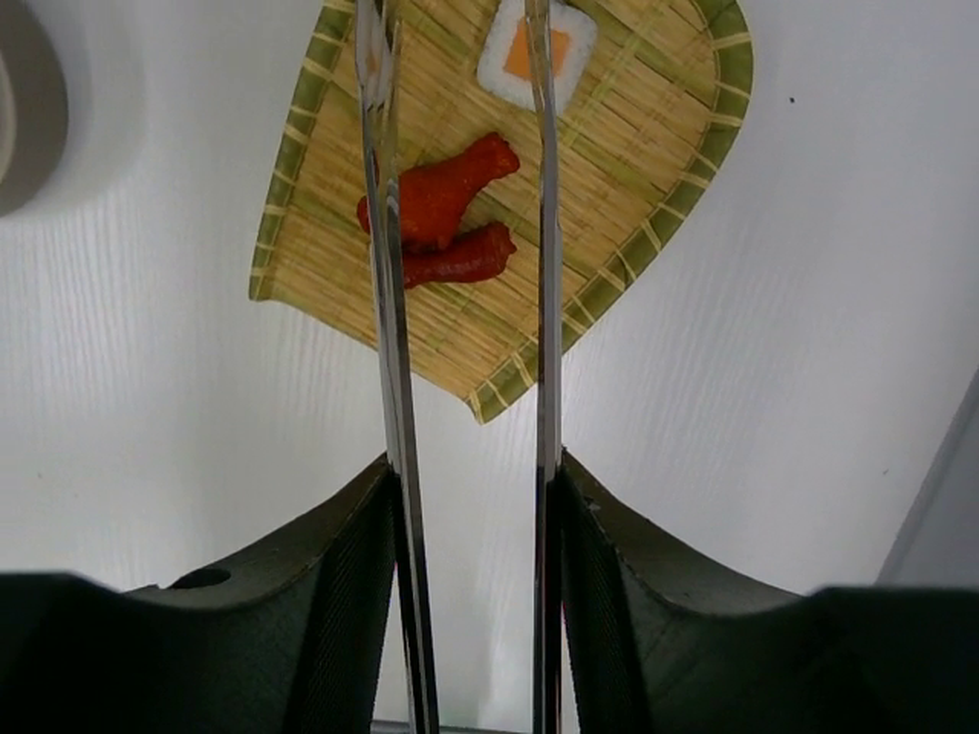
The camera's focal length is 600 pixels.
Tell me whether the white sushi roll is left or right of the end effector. right
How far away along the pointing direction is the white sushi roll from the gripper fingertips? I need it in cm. 16.6
